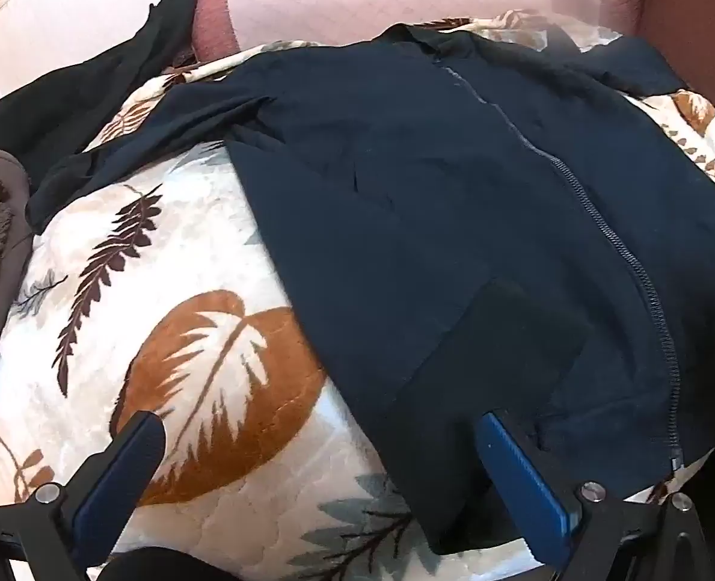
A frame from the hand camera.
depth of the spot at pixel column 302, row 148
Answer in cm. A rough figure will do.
31 centimetres
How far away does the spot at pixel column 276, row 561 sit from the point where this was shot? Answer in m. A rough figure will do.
0.15 metres
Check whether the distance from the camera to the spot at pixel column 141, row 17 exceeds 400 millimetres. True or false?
true
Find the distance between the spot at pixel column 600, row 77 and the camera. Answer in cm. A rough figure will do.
33 centimetres
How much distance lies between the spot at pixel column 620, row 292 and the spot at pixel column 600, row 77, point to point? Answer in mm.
326 millimetres
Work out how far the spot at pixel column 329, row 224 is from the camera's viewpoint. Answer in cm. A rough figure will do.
25 centimetres
